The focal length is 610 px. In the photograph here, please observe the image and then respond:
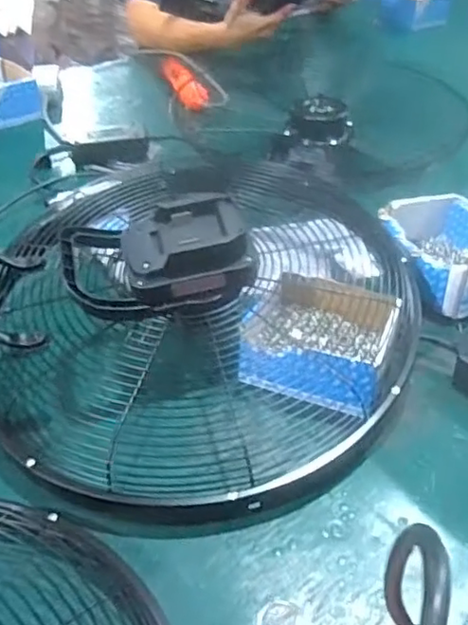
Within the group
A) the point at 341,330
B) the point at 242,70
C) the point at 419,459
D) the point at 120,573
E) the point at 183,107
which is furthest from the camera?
the point at 242,70

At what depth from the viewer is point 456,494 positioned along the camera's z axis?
1.645 ft

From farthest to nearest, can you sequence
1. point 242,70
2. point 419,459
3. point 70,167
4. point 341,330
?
point 242,70 → point 70,167 → point 341,330 → point 419,459

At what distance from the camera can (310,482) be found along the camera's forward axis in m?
0.516

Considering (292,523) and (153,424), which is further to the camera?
(153,424)

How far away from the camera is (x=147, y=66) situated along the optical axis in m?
1.286

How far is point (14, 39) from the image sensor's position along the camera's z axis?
7.001 feet

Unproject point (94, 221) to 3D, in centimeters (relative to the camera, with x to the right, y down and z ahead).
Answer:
(-16.6, -10.9, 74.7)

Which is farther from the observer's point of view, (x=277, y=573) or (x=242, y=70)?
(x=242, y=70)

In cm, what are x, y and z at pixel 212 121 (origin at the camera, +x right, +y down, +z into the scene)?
(-3.5, -32.5, 105.0)

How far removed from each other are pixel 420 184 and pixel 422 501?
1.848 ft

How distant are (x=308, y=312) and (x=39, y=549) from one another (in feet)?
1.099

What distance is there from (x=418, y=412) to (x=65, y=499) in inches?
12.78

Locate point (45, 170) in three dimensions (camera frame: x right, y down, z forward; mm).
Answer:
(-291, -221, 974)

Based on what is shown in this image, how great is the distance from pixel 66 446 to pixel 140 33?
110.9 cm

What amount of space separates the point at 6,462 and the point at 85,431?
0.073 m

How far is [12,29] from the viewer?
2113mm

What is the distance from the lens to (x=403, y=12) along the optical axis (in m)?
1.451

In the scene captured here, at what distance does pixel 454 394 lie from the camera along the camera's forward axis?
1.938 feet

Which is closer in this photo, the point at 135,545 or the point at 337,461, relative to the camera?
the point at 135,545

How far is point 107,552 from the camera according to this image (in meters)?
0.468

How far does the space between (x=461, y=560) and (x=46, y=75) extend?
3.614 feet

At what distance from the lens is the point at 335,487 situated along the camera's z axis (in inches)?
20.14
